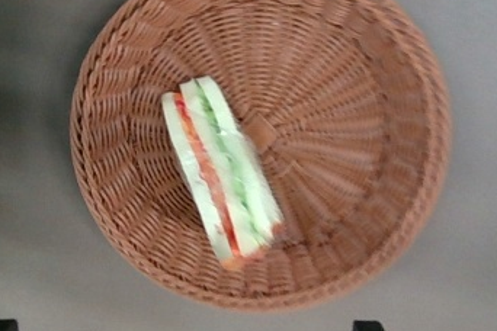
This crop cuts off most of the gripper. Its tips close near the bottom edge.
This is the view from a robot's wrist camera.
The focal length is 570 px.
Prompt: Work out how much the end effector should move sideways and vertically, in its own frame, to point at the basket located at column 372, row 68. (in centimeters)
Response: right: 12.7 cm, then up: 6.7 cm

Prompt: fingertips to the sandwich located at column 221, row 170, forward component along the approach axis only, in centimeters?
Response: around 25.0 cm

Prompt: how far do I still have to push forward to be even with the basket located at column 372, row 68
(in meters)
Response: around 0.305 m

